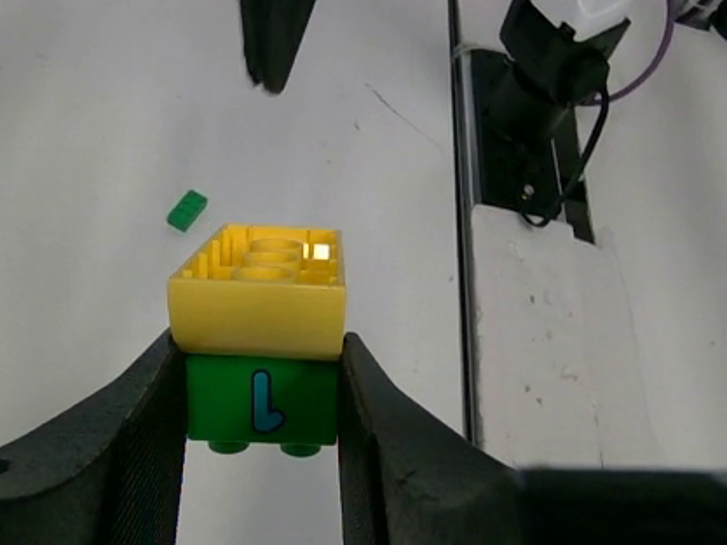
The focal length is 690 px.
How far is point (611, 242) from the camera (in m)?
0.61
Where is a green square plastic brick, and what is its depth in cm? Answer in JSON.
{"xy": [192, 204], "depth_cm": 52.0}
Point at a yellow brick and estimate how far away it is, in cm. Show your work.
Position in the image: (262, 291)
Edge pixels: (170, 287), (344, 295)
Apparent size = sqrt((344 - 170)^2 + (295 - 287)^2) = 174 px
Physical size: about 3.1 cm
Distance from the camera = focal length * physical size / apparent size = 690 * 3.1 / 174 = 12.3 cm
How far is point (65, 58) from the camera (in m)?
0.59
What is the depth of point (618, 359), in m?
0.54
